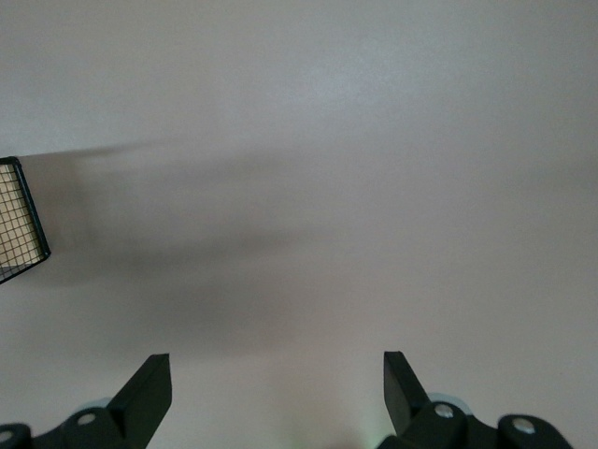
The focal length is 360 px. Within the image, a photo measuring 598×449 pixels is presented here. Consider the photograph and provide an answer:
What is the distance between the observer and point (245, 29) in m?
0.487

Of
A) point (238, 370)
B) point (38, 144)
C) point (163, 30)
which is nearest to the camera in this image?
point (163, 30)

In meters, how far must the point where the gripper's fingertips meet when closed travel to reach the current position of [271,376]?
0.524

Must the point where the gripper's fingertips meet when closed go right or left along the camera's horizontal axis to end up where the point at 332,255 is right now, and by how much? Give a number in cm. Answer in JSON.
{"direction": "right", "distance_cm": 6.0}

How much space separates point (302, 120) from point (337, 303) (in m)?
0.300

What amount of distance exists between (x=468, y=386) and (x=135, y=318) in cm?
60.3

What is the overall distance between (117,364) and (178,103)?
459 mm

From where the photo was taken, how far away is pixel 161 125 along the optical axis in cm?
51.9

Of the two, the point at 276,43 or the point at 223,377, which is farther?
the point at 223,377

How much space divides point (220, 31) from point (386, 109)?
0.254 meters

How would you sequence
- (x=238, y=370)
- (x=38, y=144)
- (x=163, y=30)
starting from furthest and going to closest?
(x=238, y=370) → (x=38, y=144) → (x=163, y=30)

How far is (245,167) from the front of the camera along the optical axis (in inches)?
21.21

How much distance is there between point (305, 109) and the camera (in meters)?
0.517

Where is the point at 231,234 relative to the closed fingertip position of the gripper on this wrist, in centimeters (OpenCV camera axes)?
(-9.9, -4.7, 40.3)

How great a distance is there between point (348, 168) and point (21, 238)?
0.501 metres

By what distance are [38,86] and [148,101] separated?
152mm

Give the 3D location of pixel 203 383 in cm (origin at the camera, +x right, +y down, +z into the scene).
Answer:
(-17.6, 28.1, 64.4)

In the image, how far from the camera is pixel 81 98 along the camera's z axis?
507mm

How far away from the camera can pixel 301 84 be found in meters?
0.508

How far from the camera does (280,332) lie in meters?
0.618

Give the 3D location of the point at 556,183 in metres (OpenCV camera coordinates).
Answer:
(0.393, -0.065, 0.552)

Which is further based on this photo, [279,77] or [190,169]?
[190,169]

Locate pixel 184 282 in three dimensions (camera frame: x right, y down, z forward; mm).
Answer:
(-191, 91, 589)

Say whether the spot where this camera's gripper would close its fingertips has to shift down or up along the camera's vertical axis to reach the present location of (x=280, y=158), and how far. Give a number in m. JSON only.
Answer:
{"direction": "up", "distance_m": 0.159}

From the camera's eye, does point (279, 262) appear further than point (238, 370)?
No

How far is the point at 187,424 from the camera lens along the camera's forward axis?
2.195 feet

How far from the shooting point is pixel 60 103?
1.666ft
